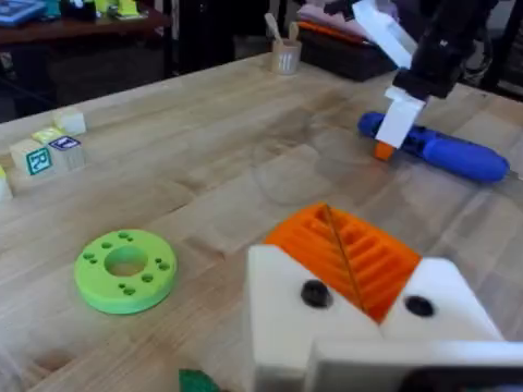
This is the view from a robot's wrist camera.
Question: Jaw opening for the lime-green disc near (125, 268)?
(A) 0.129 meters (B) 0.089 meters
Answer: (B)

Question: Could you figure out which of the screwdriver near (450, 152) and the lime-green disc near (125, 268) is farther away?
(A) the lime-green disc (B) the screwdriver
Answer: (B)

